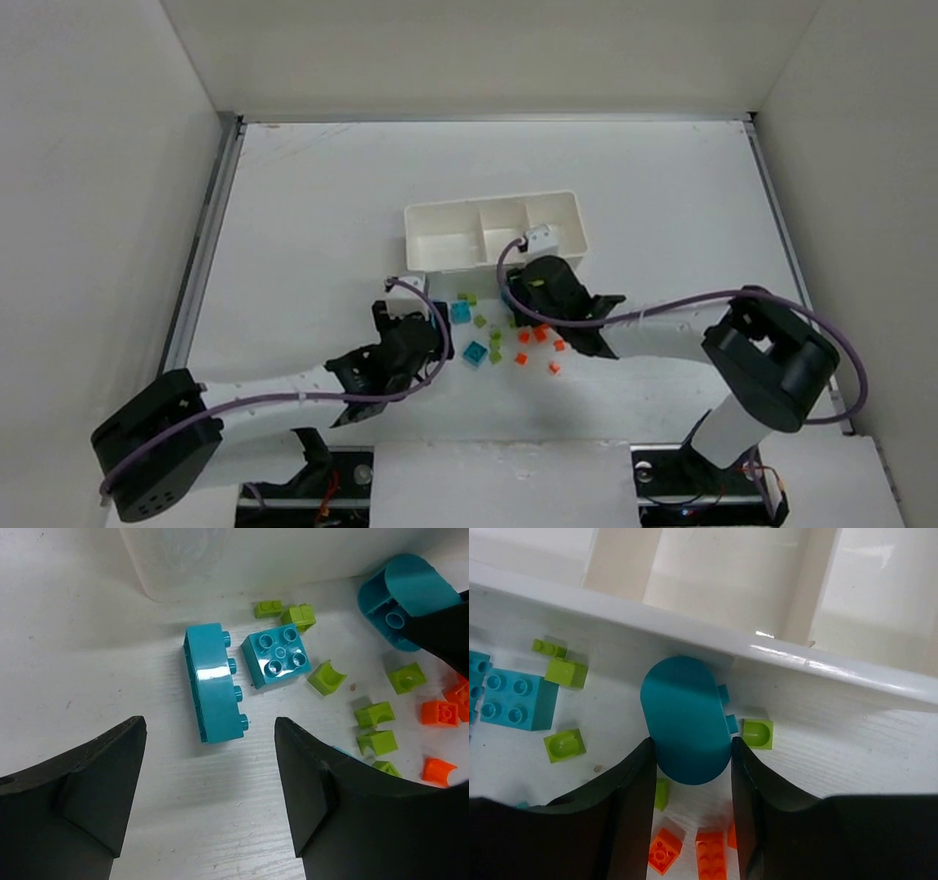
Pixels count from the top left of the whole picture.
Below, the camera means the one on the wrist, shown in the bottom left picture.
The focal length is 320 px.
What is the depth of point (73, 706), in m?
0.18
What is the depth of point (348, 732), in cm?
20.9
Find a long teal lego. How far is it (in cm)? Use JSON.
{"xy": [212, 683], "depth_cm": 16.8}
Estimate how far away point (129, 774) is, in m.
0.12
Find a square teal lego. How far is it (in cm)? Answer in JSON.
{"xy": [278, 656], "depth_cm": 19.0}
